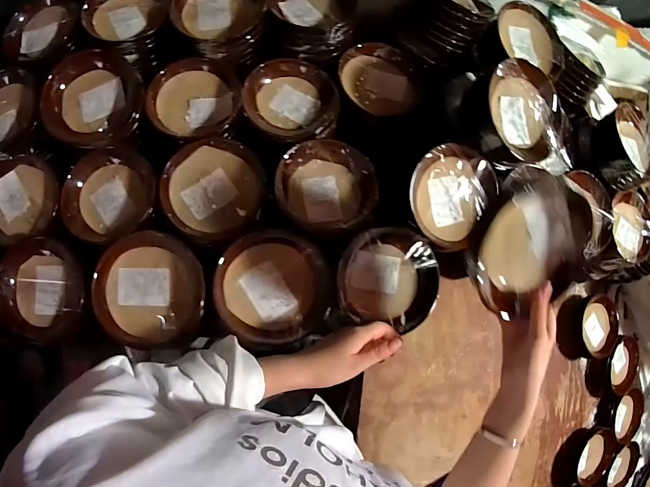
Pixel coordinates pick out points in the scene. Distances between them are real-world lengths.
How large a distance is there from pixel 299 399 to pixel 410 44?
1.841 ft

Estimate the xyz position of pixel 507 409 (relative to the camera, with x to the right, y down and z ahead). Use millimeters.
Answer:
(202, 175, 364)

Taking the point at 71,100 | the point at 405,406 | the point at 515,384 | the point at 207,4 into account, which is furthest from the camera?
the point at 405,406

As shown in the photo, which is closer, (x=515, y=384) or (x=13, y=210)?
(x=515, y=384)

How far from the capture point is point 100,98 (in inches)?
18.06

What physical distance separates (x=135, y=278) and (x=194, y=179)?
16.0 cm

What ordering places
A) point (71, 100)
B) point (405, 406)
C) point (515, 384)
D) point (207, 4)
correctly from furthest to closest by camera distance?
point (405, 406) > point (207, 4) > point (71, 100) > point (515, 384)

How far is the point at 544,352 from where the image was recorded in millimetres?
356

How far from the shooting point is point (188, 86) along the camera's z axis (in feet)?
1.79

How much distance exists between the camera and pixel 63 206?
45.7 cm

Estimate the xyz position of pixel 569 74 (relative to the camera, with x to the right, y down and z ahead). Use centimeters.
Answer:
(46.6, -28.5, 57.1)

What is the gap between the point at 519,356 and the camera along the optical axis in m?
0.37

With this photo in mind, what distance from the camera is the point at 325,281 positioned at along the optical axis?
1.601 feet

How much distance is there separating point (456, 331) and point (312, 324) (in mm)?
400

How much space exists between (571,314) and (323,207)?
2.241 feet

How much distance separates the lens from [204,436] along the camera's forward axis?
0.730 feet

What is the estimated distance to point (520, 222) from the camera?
358mm

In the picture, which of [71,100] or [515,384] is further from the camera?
[71,100]

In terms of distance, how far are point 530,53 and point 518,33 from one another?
3.9 cm

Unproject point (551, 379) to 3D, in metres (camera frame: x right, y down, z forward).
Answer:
(0.529, 0.307, 0.751)

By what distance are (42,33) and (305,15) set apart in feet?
1.44

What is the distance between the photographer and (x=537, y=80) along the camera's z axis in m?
0.49
